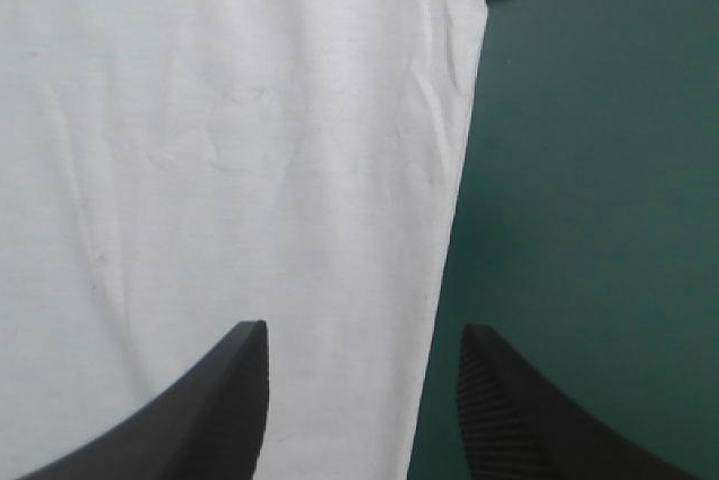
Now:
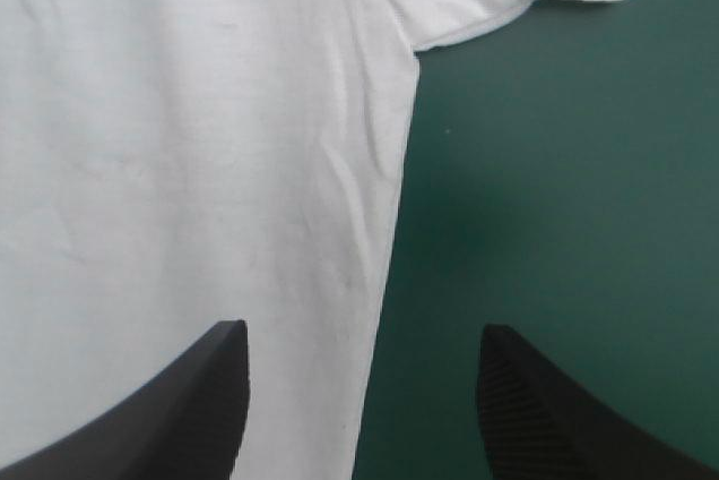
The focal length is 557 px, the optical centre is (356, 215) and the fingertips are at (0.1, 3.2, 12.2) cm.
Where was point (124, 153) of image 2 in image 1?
[262, 85]
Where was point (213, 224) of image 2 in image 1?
[326, 137]
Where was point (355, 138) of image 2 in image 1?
[438, 64]
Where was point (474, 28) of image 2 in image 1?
out of view
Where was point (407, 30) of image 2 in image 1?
out of view
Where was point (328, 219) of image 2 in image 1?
[416, 129]
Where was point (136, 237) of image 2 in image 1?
[266, 150]
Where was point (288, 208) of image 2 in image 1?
[384, 123]
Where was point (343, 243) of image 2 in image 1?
[427, 148]
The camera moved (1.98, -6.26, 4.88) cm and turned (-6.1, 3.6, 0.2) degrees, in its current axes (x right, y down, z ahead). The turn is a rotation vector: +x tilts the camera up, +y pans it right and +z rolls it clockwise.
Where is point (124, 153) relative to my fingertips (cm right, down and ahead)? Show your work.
In image 1: (262, 85)
Lens distortion: small
Without the rotation = (262, 85) rotated by (6.1, -3.6, -0.2) degrees = (221, 19)
Disparity in y = 19 − 153 = -134 px
Pixels from centre = 19 − 215 = -196 px
Depth = (focal length × move down − pixels from centre × move ahead) / disparity = (557 × (-6.26) − (-196) × 4.88) / (-134) = (-3486.82 − (-956.48)) / (-134) = -2530.34 / (-134) = 18.9 cm
Right of the camera = (x − centre x) × depth / focal length = (124 − 356) × 18.9 / 557 = -7.9 cm
Down from the camera = (y − centre y) × depth / focal length = (153 − 215) × 18.9 / 557 = -2.1 cm
Offset = (right, down, depth) − fingertips = (-7.9, -2.1, 18.9) − (0.1, 3.2, 12.2) = (-8.0, -5.3, 6.7) cm
Between the fingers? no
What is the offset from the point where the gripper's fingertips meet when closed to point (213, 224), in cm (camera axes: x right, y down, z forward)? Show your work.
In image 1: (326, 137)
Lens distortion: small
Without the rotation = (326, 137) rotated by (6.1, -3.6, -0.2) degrees = (289, 75)
Disparity in y = 75 − 224 = -149 px
Pixels from centre = 75 − 215 = -140 px
Depth = (focal length × move down − pixels from centre × move ahead) / disparity = (557 × (-6.26) − (-140) × 4.88) / (-149) = (-3486.82 − (-683.2)) / (-149) = -2803.62 / (-149) = 18.8 cm
Right of the camera = (x − centre x) × depth / focal length = (213 − 356) × 18.8 / 557 = -4.8 cm
Down from the camera = (y − centre y) × depth / focal length = (224 − 215) × 18.8 / 557 = 0.3 cm
Offset = (right, down, depth) − fingertips = (-4.8, 0.3, 18.8) − (0.1, 3.2, 12.2) = (-4.9, -2.9, 6.6) cm
Between the fingers? no
